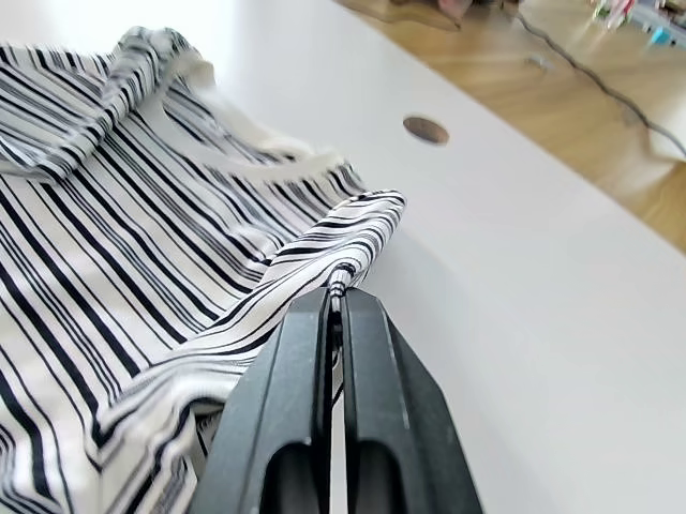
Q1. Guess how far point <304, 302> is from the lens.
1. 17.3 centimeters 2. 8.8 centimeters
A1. 2

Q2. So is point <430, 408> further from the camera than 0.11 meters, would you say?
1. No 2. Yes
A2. 1

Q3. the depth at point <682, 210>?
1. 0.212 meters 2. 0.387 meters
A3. 2

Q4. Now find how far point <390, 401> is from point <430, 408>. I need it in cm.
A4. 0.7 centimeters.

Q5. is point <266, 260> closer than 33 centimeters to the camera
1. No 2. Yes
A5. 2

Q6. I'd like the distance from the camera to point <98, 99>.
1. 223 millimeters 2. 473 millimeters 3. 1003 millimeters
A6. 1

